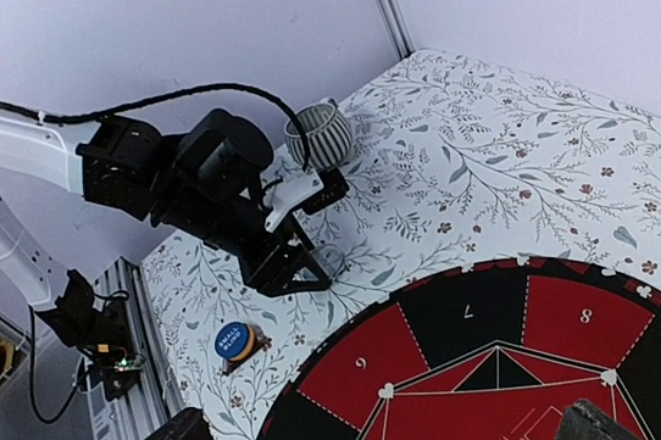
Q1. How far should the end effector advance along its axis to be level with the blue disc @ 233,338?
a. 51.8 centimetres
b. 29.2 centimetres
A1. b.

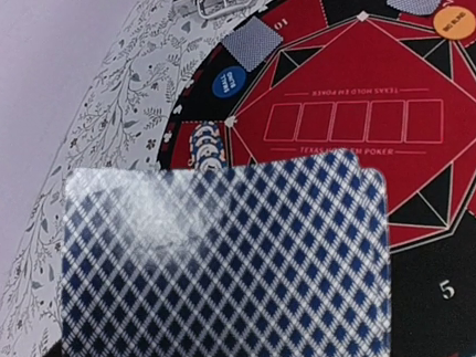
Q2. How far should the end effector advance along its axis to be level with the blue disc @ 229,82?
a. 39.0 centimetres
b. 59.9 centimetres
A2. a.

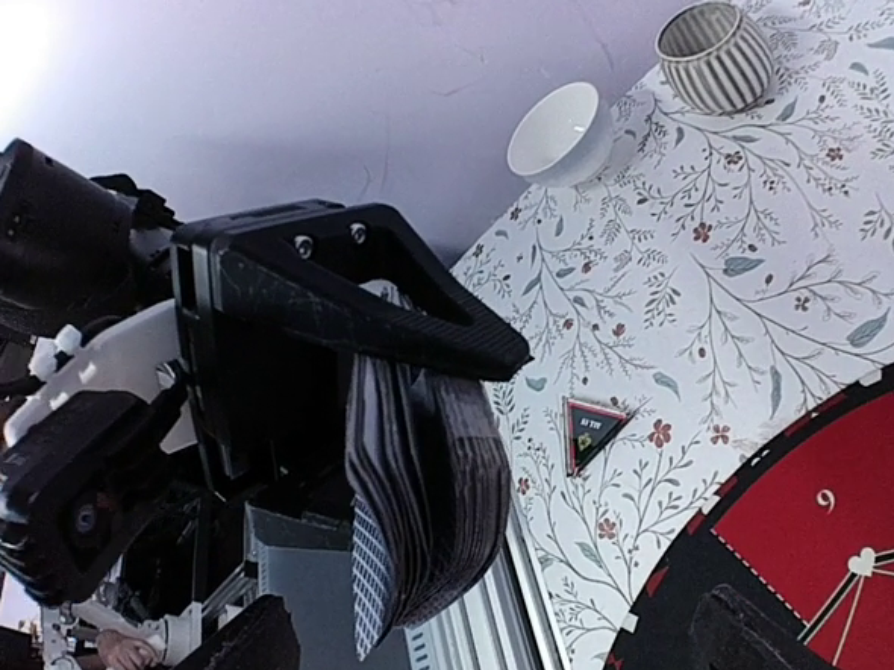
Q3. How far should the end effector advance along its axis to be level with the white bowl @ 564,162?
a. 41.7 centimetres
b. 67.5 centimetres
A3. a.

